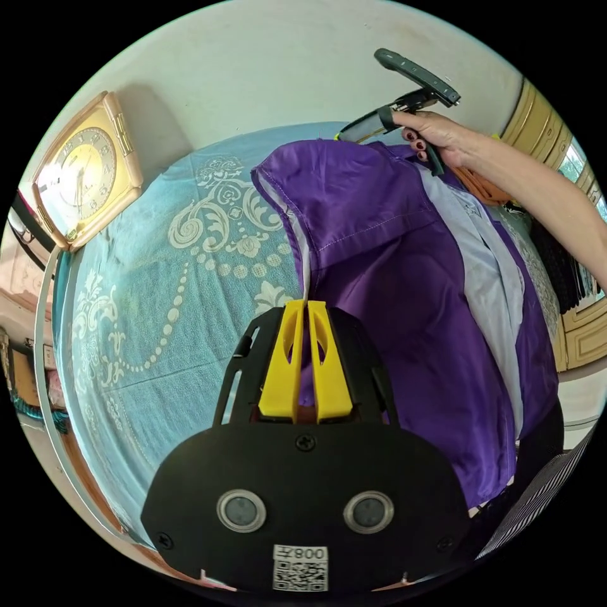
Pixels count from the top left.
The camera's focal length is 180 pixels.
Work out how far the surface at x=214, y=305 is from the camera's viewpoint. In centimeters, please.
I'd say 21.9 centimeters.
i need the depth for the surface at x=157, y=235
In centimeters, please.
The depth is 25.1 centimeters.
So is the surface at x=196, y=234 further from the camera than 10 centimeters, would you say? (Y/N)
Y
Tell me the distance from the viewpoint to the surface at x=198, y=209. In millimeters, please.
That's 266 millimeters.
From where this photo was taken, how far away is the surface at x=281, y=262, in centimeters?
Estimated at 23.7 centimeters.
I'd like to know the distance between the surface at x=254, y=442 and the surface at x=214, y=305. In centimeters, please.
Looks like 20.8 centimeters.
